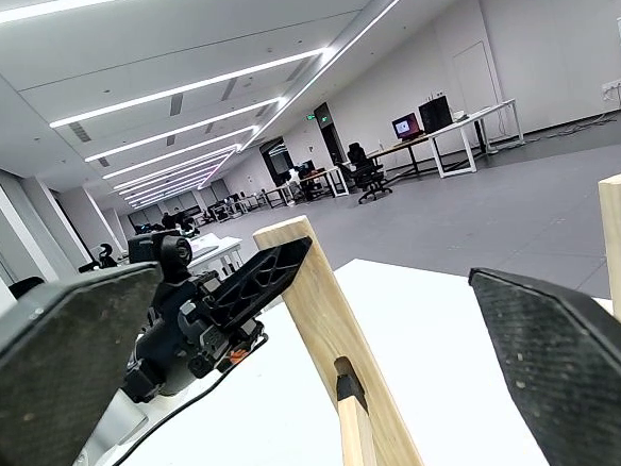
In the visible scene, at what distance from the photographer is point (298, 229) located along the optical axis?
211 mm

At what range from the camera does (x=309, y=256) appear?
0.208m

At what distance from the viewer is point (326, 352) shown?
20.1 cm

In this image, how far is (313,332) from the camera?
20.4 centimetres

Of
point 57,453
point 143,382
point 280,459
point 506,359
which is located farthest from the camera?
point 280,459

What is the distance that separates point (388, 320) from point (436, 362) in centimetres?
14.5

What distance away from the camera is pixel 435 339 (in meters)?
0.457

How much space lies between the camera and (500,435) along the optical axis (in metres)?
0.286

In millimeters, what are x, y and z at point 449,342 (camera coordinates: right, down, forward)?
(195, 153, 440)

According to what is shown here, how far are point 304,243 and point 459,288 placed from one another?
0.456 m

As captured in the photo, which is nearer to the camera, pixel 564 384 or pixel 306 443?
pixel 564 384

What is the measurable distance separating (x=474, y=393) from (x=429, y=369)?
68 millimetres

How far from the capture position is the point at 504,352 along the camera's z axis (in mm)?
78

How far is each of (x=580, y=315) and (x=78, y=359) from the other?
9.4cm

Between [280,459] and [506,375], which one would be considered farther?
[280,459]

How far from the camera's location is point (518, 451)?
10.49 inches

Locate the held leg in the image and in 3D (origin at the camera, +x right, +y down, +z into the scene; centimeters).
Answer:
(340,328), at (1.9, 6.1, 20.1)

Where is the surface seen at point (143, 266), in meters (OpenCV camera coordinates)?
(-0.045, 0.009, 0.087)
